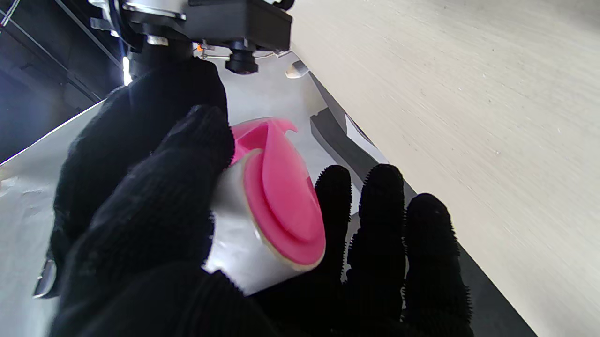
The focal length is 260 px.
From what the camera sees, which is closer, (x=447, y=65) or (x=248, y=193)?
(x=248, y=193)

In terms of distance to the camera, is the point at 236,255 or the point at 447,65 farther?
the point at 447,65

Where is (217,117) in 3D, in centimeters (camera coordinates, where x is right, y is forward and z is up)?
(-2.5, 8.5, 1.9)

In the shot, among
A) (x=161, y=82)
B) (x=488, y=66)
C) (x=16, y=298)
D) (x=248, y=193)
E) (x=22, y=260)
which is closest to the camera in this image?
(x=248, y=193)

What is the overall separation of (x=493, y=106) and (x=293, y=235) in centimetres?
24.8

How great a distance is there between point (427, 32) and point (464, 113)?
3.62 inches

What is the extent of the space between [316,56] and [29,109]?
431.3 centimetres

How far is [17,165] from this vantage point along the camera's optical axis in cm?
92.3

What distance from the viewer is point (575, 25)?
147mm

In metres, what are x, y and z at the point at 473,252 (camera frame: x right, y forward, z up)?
(0.278, 0.391, -0.120)

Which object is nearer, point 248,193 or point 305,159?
point 248,193

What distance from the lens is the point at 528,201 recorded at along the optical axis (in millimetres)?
245

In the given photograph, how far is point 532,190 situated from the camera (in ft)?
0.770

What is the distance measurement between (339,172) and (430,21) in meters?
0.222

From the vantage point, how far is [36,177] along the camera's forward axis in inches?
34.36

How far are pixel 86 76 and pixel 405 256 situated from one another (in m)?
5.922

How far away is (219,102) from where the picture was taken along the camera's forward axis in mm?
184

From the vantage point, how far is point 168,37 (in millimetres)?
140

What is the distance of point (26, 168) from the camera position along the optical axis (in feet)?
2.975

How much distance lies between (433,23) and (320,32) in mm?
336

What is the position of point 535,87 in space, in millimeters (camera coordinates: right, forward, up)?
(180, 188, 65)

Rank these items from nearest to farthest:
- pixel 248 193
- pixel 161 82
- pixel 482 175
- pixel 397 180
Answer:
pixel 248 193 < pixel 397 180 < pixel 161 82 < pixel 482 175

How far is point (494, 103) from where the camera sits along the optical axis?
0.227 metres
